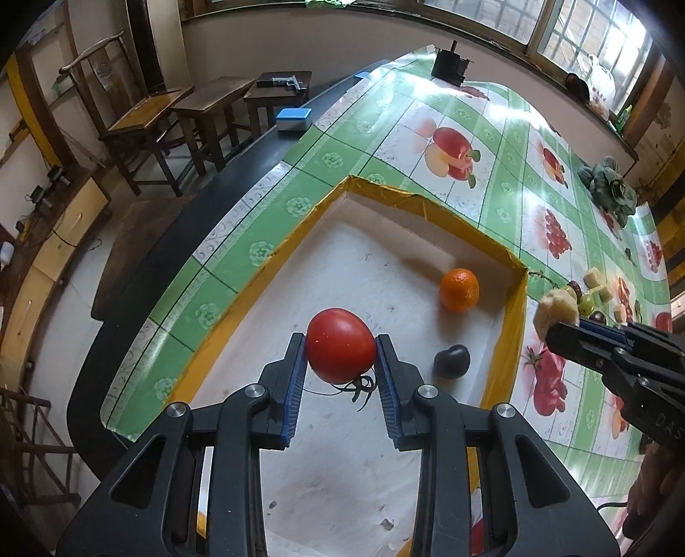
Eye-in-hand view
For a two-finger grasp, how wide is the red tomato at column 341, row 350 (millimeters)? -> About 29 mm
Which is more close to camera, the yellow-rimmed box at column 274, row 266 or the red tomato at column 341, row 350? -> The red tomato
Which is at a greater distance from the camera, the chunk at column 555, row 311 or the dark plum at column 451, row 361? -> The dark plum
